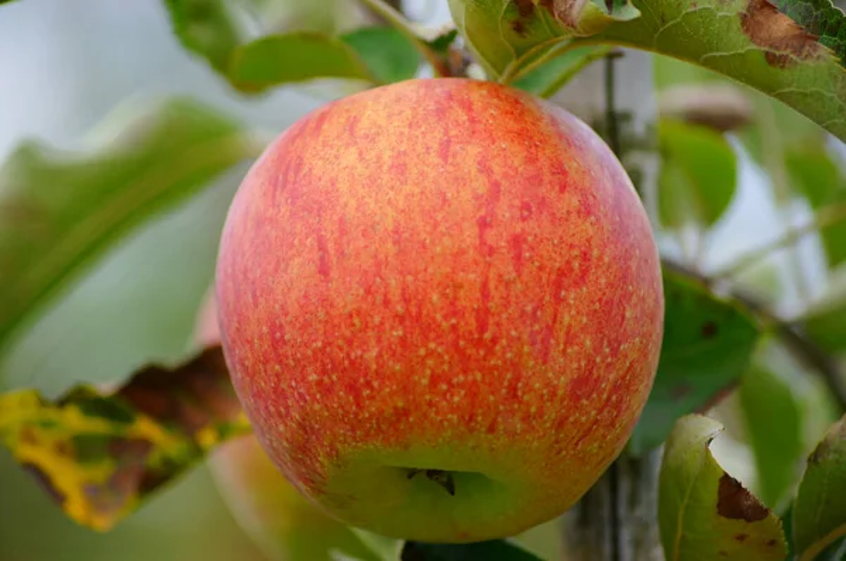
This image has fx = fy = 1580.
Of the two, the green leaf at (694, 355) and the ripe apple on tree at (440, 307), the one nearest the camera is the ripe apple on tree.
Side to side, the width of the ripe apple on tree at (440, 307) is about 7.5 cm.
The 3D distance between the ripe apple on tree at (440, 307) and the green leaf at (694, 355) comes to 9.0 cm.
